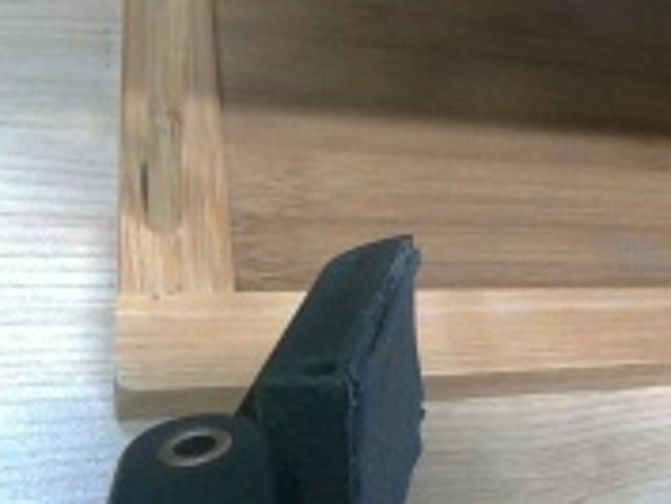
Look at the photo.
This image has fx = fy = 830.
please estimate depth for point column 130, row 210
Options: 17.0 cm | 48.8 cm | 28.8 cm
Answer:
17.0 cm
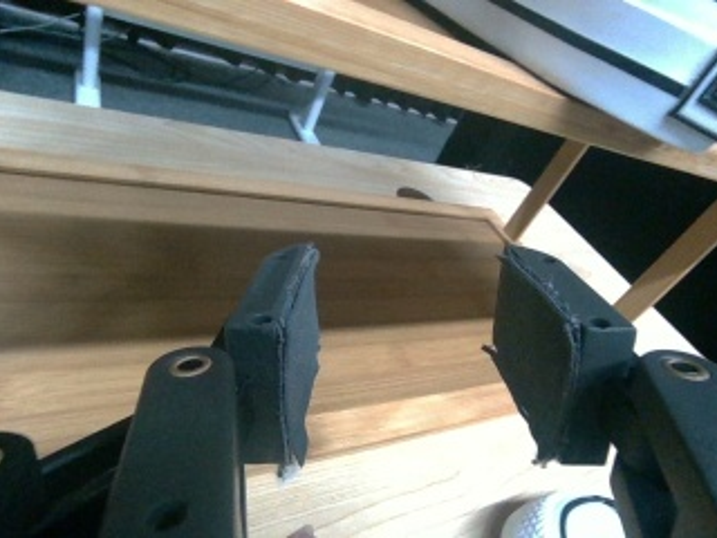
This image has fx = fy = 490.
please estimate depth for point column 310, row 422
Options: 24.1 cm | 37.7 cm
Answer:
24.1 cm
